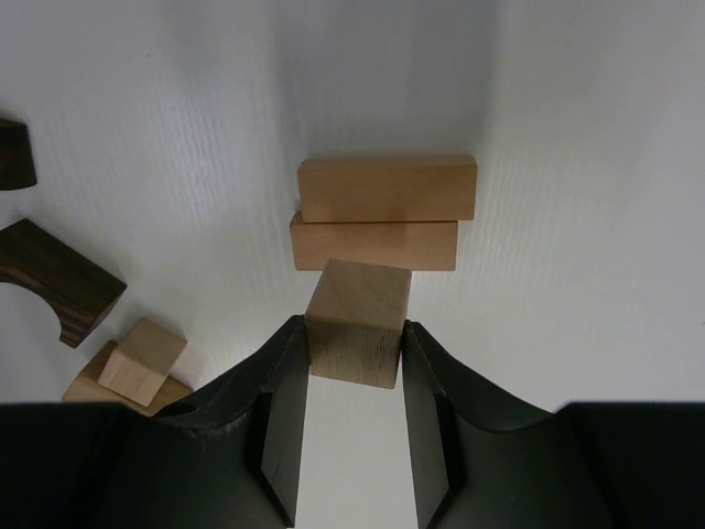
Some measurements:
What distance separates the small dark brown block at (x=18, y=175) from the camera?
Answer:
19.9 centimetres
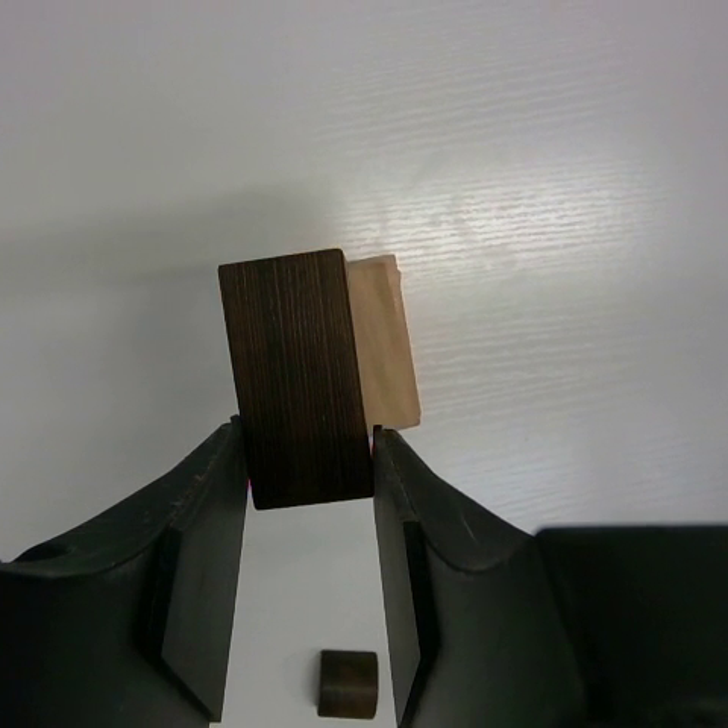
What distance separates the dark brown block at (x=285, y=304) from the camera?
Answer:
13.5 centimetres
